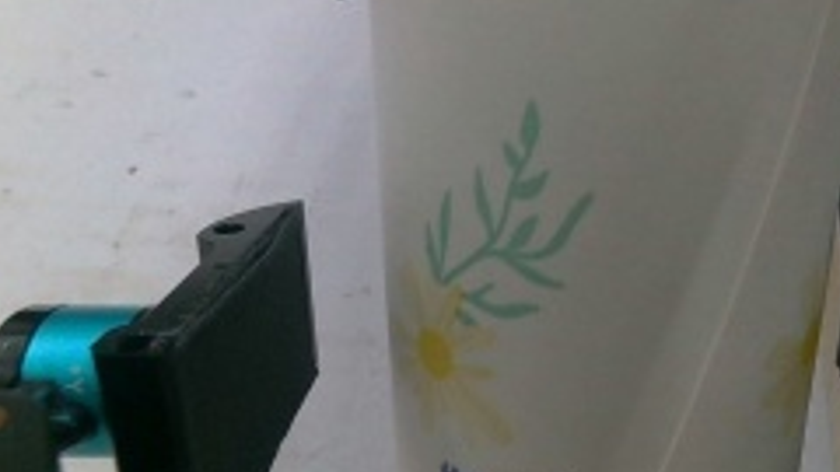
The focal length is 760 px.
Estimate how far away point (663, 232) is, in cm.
6.6
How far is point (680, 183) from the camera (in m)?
0.065
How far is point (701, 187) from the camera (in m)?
0.066
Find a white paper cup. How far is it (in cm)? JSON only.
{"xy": [621, 1], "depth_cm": 6.1}
